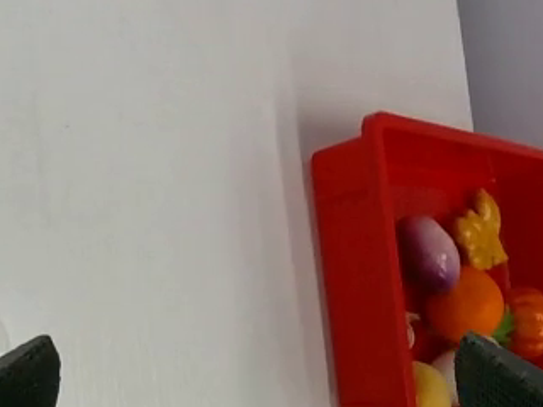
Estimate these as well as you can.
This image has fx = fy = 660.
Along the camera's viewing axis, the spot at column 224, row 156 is 19.5 in out.
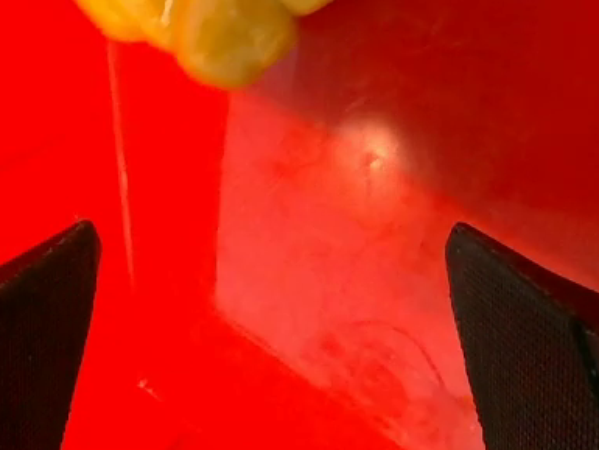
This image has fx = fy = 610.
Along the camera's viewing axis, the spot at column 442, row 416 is 8.5 in out.
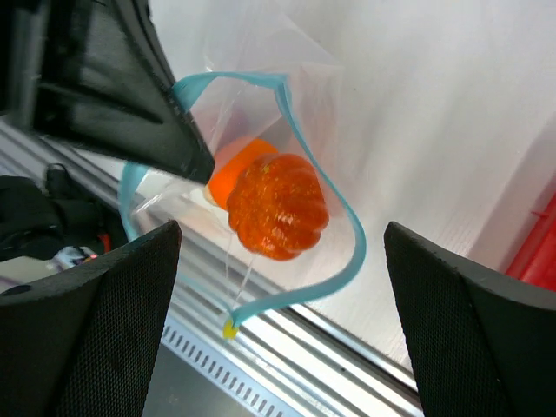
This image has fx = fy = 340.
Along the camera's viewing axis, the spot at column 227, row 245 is 16.8 in out.
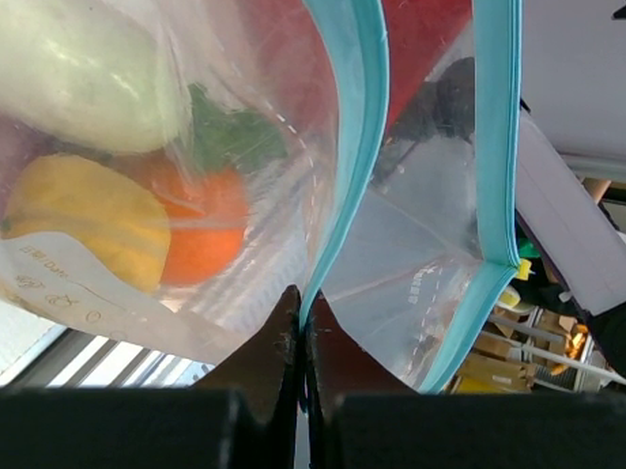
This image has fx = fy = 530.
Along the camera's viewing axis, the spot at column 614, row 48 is 27.4 in out.
